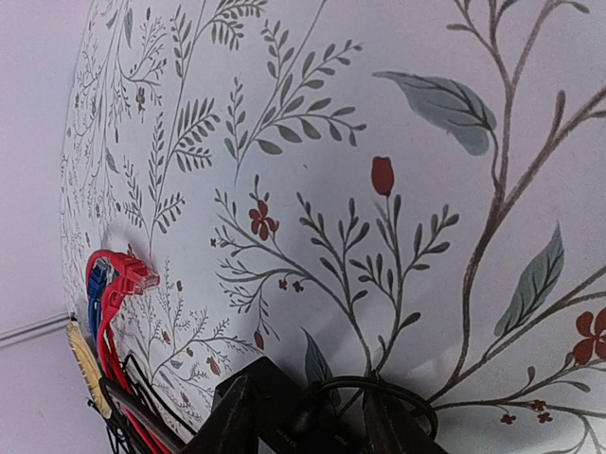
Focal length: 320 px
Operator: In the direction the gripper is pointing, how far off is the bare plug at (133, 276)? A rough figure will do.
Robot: Approximately 8 cm.
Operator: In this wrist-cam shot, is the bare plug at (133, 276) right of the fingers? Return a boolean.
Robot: False
